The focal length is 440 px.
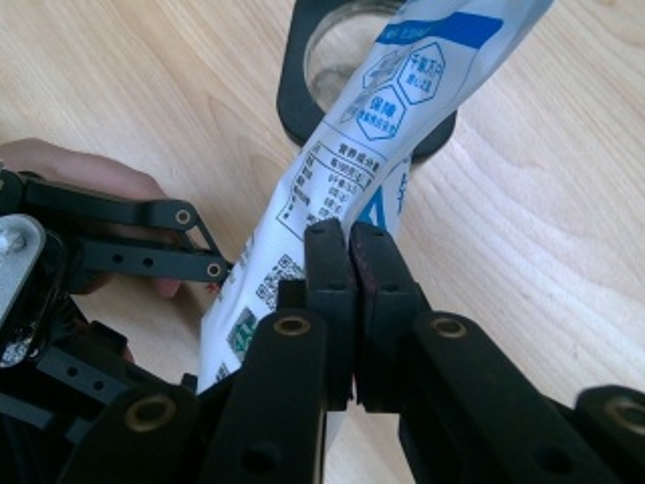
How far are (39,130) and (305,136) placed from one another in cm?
19.3

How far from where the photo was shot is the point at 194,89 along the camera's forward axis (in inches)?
10.43

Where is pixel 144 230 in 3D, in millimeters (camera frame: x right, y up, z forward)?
(-67, 4, 162)

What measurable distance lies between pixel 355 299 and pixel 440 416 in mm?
25

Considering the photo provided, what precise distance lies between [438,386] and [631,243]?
0.249 metres

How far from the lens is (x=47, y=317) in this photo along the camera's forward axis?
14.4cm

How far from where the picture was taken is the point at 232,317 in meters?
0.133

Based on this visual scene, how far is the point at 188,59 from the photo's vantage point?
266 millimetres

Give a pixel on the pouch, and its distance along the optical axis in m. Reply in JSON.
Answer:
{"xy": [355, 152], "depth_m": 0.113}

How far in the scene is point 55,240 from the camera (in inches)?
5.46

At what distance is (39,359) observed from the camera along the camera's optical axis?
147mm

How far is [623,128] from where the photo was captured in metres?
0.258

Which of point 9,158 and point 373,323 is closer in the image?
point 373,323

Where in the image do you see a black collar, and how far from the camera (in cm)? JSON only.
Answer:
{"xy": [299, 95], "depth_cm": 17.9}

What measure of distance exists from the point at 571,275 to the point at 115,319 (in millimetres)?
267

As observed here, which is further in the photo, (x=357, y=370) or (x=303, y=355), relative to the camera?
(x=357, y=370)

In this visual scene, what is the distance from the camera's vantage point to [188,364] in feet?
0.836

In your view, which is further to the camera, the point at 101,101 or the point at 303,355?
the point at 101,101

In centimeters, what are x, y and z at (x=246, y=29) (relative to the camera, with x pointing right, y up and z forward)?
(-4.7, 13.1, 26.7)
